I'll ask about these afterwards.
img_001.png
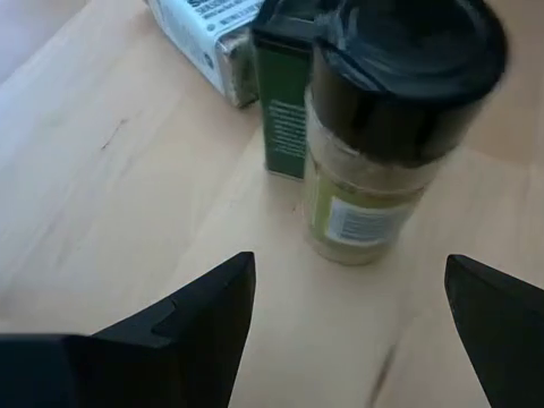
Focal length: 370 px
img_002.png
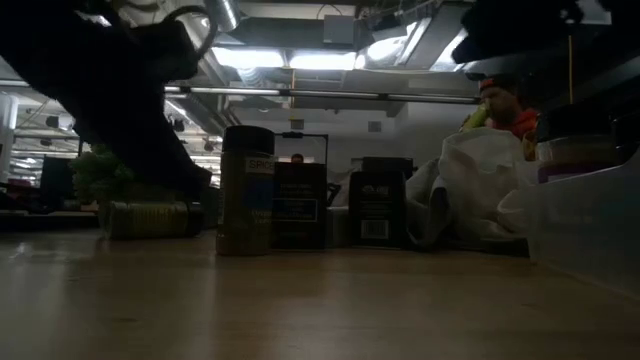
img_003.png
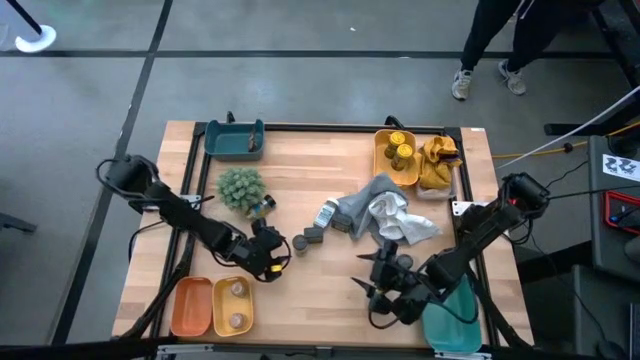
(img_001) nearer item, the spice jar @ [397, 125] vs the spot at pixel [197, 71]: The spice jar @ [397, 125].
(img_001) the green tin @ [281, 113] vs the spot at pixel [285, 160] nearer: The green tin @ [281, 113].
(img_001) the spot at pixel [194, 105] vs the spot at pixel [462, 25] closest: The spot at pixel [462, 25].
